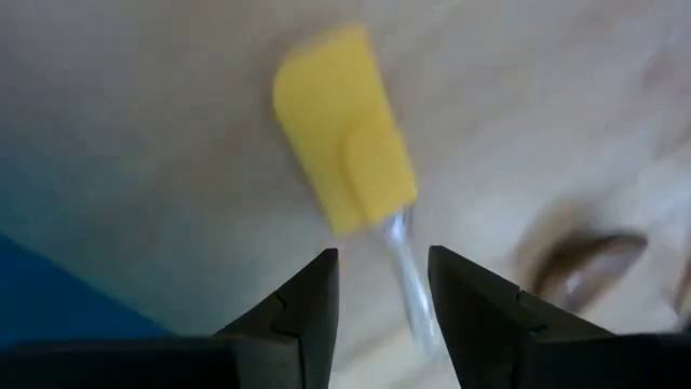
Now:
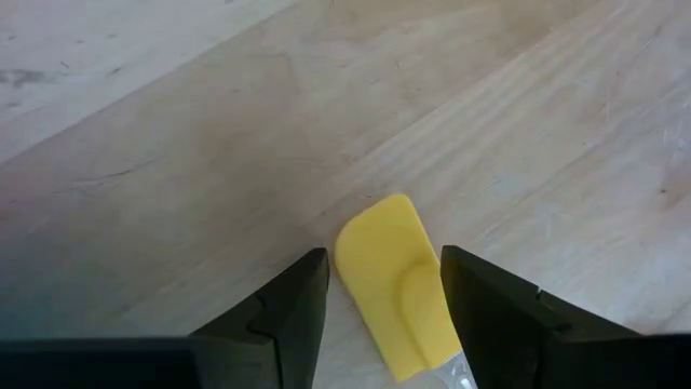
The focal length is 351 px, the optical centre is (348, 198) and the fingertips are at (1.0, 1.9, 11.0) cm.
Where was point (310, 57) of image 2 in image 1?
out of view
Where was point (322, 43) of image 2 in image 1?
out of view
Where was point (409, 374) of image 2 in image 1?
[348, 228]
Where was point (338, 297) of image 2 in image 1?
[272, 136]
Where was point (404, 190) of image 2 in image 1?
[358, 24]
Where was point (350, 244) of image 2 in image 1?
[291, 90]
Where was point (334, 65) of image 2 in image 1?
out of view
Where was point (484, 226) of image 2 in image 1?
[444, 77]
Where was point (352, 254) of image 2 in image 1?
[293, 102]
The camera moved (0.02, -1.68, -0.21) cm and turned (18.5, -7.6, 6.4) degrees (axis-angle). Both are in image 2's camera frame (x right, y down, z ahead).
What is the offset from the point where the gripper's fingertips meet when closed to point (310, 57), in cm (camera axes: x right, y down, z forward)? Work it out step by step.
Match in image 1: out of view, so can't triangulate
Estimated depth ≈ 9.4 cm
Right of the camera = (x − centre x) × depth / focal length = (310 − 348) × 9.4 / 351 = -1.0 cm
Down from the camera = (y − centre y) × depth / focal length = (57 − 198) × 9.4 / 351 = -3.8 cm
From the fingertips = (right, down, depth) − fingertips = (-1.0, -3.8, 9.4) − (1.0, 1.9, 11.0) = (-2.0, -5.7, -1.6) cm
Between the fingers? no
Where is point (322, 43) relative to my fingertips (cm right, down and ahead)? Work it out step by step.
Match in image 1: out of view, so can't triangulate
Estimated depth ≈ 9.4 cm
Right of the camera = (x − centre x) × depth / focal length = (322 − 348) × 9.4 / 351 = -0.7 cm
Down from the camera = (y − centre y) × depth / focal length = (43 − 198) × 9.4 / 351 = -4.2 cm
From the fingertips = (right, down, depth) − fingertips = (-0.7, -4.2, 9.4) − (1.0, 1.9, 11.0) = (-1.7, -6.1, -1.6) cm
Between the fingers? no
